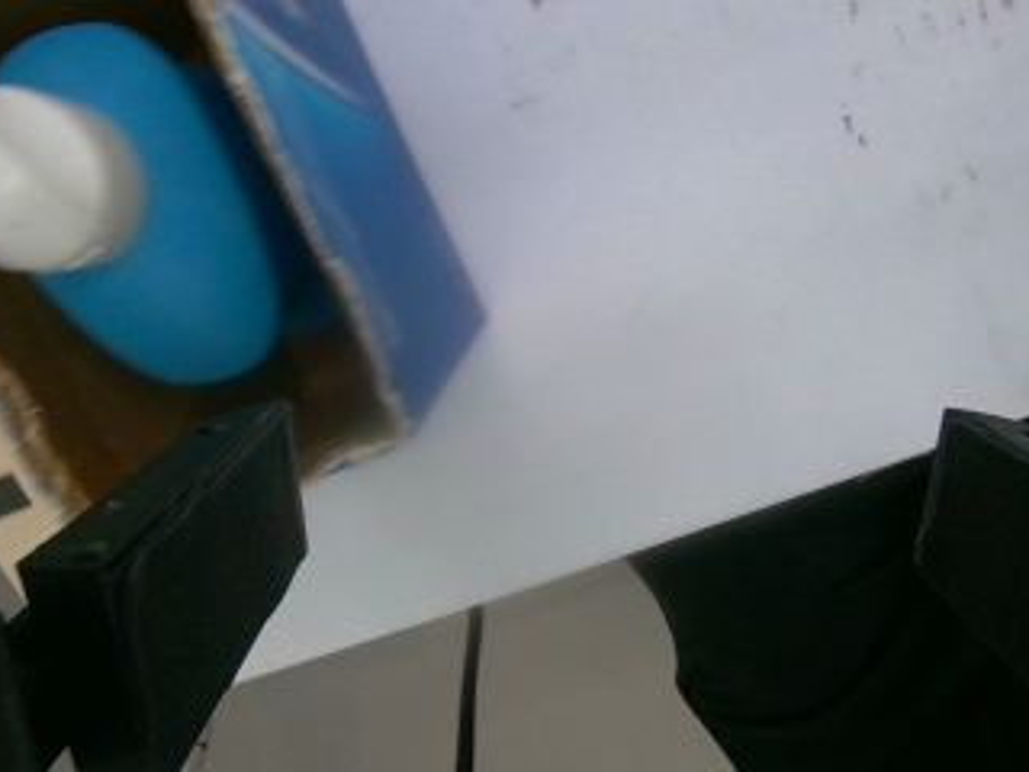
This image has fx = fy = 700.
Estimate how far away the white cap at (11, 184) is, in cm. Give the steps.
Real span ≈ 3.2 cm
Edges: (11, 88), (11, 268)
Span in the image = 268 - 88 = 180 px
Distance from the camera = focal length * real span / span in the image = 700 * 3.2 / 180 = 12.4 cm
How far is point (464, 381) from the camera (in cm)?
33.7
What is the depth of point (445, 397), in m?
0.339
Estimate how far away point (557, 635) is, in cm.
110.7
